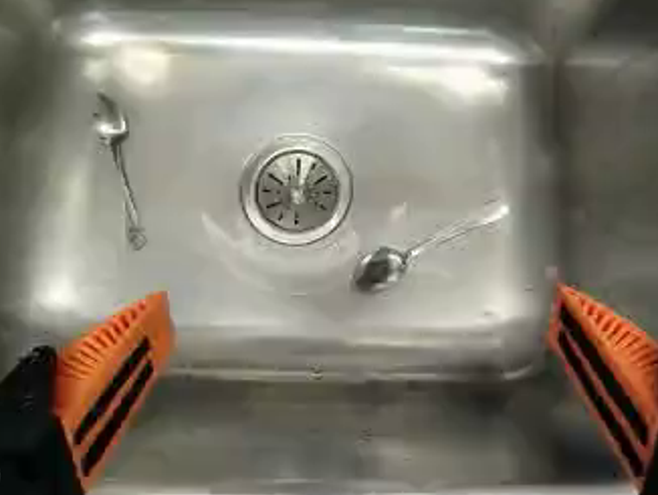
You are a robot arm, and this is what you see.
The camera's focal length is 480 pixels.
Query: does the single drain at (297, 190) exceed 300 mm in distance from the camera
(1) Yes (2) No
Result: (1) Yes
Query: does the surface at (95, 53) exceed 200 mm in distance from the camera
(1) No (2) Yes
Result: (2) Yes
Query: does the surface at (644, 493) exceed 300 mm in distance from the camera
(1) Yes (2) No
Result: (2) No
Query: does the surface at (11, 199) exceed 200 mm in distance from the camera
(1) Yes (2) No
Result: (1) Yes
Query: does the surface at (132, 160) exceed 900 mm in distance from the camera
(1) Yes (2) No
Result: (2) No
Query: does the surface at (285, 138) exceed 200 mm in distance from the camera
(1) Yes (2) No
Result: (1) Yes
